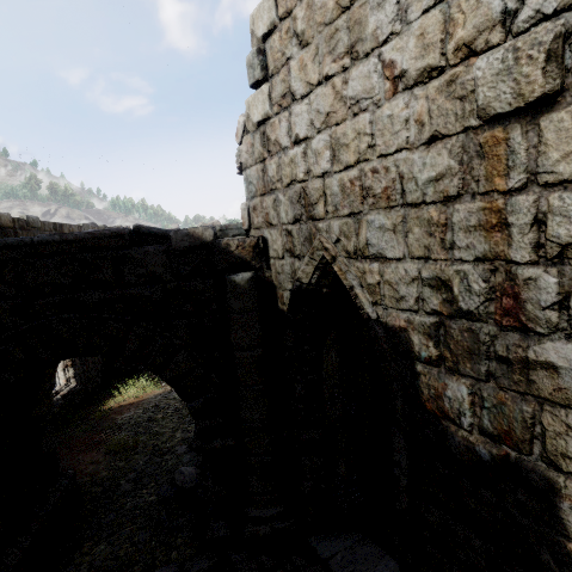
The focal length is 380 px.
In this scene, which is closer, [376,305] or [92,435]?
[376,305]

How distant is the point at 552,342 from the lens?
2.25 metres

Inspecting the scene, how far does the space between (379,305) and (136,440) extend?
28.5ft

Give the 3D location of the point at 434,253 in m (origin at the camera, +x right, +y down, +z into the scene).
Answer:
(1.09, -0.23, 2.87)

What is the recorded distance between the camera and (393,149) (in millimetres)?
3081

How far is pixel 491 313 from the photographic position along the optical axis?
8.35 ft

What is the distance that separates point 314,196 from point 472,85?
1859 mm

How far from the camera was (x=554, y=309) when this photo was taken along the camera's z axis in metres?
2.22

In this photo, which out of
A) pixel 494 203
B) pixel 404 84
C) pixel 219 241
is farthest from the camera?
pixel 219 241

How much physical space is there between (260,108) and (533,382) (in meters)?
4.03

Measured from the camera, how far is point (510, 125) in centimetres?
230

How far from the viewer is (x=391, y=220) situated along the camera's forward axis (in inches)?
126

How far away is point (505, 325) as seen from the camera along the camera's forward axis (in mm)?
2472

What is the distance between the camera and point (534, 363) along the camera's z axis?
2.35m

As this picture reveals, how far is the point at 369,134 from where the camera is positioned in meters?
3.28

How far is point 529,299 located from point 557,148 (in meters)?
0.83

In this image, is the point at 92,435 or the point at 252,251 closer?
the point at 252,251

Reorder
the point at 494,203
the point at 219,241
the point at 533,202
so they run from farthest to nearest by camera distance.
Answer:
the point at 219,241 > the point at 494,203 > the point at 533,202

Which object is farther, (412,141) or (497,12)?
(412,141)

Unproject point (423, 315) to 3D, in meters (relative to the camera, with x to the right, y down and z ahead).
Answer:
(1.08, 0.24, 3.04)

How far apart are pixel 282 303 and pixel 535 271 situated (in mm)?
3195

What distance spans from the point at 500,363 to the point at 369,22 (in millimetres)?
2743

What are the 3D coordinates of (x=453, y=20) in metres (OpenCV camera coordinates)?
(1.04, -1.66, 2.52)
